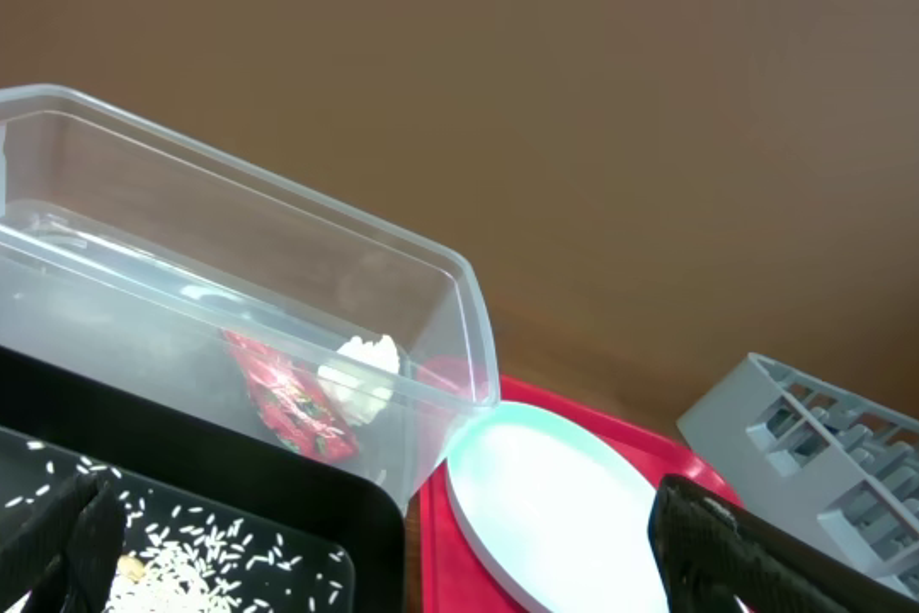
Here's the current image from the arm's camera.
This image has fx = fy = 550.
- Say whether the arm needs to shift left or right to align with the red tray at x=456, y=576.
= right
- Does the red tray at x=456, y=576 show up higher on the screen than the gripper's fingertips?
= No.
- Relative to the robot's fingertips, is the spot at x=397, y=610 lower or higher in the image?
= Lower.
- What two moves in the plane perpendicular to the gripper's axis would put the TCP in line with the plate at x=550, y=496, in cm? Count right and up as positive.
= [11.3, -21.3]
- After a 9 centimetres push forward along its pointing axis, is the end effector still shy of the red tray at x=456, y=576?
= Yes.
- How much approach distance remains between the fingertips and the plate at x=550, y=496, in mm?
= 215
